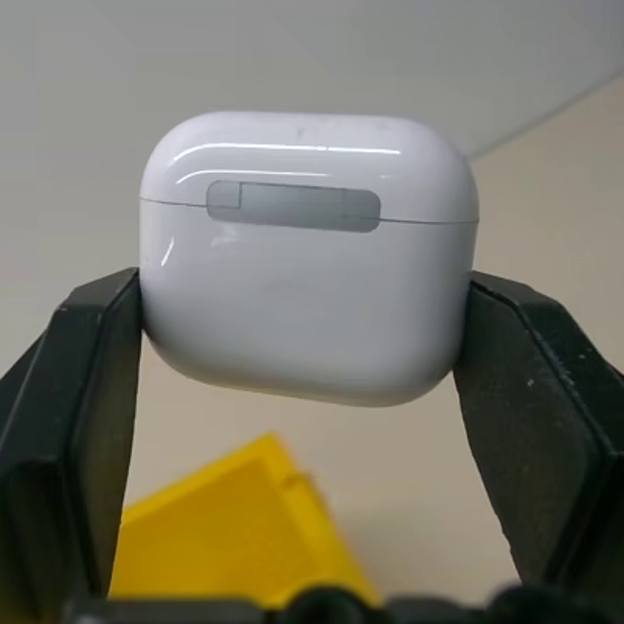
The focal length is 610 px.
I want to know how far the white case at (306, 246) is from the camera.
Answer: 3.4 inches.
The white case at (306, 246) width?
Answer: 1.9 inches.
